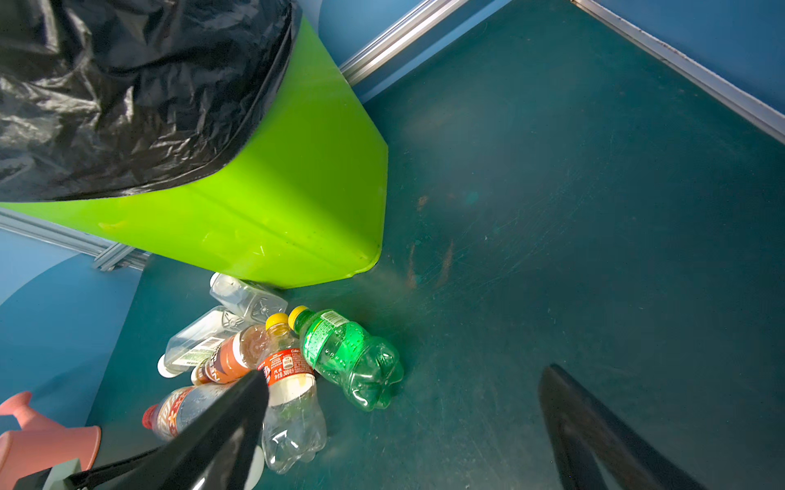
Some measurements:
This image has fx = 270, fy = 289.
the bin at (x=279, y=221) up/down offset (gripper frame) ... 29 mm down.
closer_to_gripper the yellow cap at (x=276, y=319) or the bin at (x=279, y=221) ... The bin.
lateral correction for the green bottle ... 37 mm to the left.
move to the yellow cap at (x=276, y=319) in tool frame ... 154 mm to the left, 184 mm down and 216 mm forward.
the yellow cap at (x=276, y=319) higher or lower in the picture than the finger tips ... Higher.
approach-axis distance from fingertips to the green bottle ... 122 mm.
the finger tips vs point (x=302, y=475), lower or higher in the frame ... Higher.
